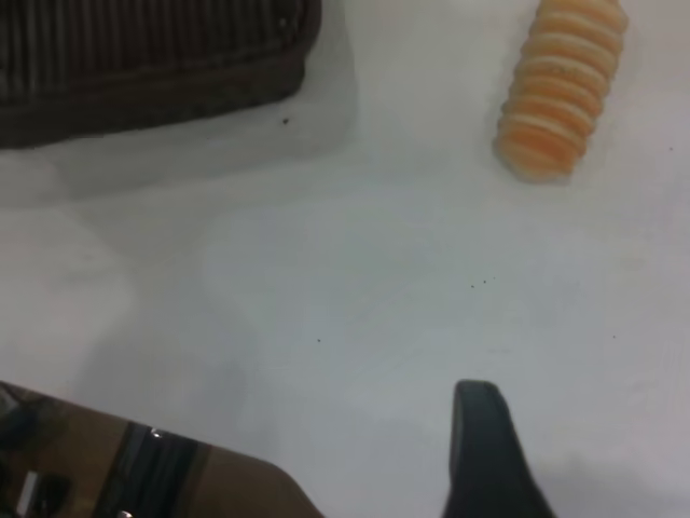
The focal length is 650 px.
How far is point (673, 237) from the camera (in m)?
0.44
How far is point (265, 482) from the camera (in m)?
0.44
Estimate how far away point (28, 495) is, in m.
1.25
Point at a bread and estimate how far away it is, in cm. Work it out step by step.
Pixel: (566, 69)
Edges: (516, 70), (603, 99)
Size in the image = √((603 - 516)² + (99 - 70)²) = 92 px
Real size ≈ 6.1 cm
Distance = focal length · real size / size in the image = 650 · 6.1 / 92 = 43.1 cm
